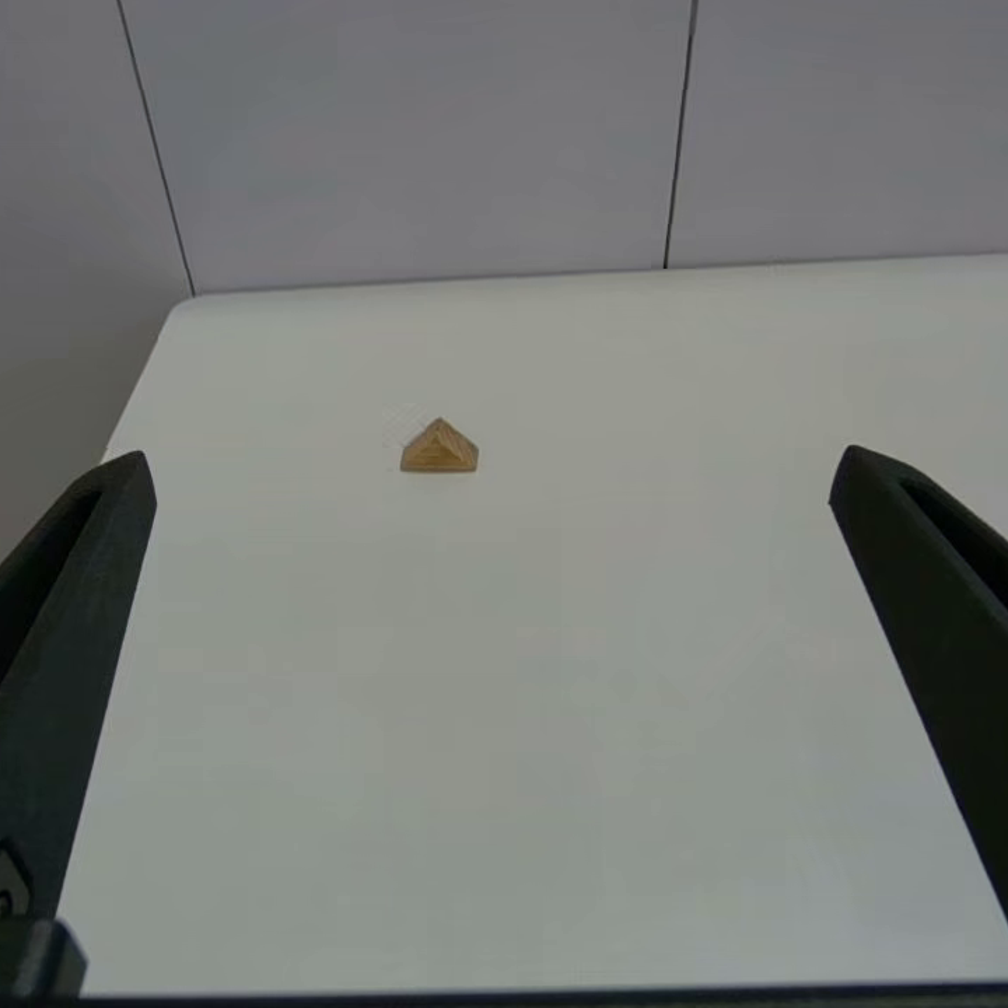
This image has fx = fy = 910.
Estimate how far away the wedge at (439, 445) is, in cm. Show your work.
True size ≈ 4.4 cm
Endpoints: (405, 445), (475, 445)
Size in the image = 475 - 405 = 70 px
Distance = focal length * true size / size in the image = 910 * 4.4 / 70 = 57.2 cm
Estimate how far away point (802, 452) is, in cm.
56.4
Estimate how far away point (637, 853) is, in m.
0.373
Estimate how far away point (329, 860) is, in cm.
37.7
